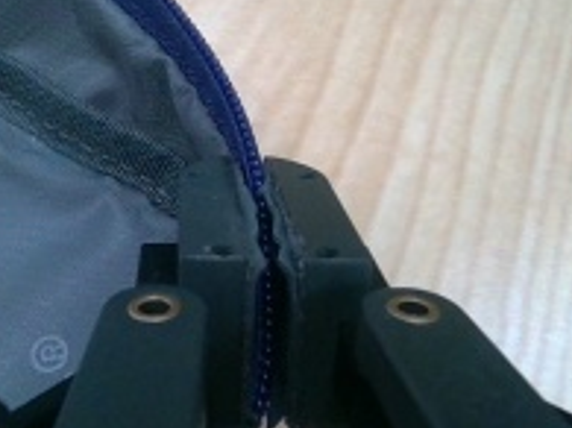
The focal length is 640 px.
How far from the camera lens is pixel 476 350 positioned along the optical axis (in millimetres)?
70

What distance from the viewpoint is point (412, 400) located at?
2.48 inches

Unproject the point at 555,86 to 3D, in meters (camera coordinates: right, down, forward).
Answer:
(0.073, -0.035, 0.184)

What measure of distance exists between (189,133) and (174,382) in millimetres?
67

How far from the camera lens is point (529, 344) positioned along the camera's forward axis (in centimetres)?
14.5

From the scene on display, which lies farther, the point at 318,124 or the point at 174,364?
the point at 318,124

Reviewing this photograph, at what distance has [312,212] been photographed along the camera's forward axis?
0.093 metres

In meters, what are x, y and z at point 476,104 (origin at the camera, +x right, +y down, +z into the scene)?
(0.049, -0.029, 0.173)

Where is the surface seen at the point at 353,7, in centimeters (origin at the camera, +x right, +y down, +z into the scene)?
(1.8, -5.6, 17.7)

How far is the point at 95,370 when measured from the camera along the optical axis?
0.061 meters

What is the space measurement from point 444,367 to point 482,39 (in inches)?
5.50

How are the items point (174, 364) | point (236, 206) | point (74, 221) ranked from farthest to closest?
1. point (74, 221)
2. point (236, 206)
3. point (174, 364)

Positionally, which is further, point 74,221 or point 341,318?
point 74,221

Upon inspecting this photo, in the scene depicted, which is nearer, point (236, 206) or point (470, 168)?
point (236, 206)

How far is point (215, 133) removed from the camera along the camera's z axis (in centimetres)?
11.6

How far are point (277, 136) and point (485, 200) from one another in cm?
5.2

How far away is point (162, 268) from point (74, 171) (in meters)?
0.046

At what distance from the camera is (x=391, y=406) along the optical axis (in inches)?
2.65

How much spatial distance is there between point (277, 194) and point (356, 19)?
0.092 meters

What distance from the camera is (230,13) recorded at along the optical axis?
6.45 inches

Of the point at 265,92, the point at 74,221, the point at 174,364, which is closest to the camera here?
the point at 174,364

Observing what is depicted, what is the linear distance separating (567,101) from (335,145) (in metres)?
0.072

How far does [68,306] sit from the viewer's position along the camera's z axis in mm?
106
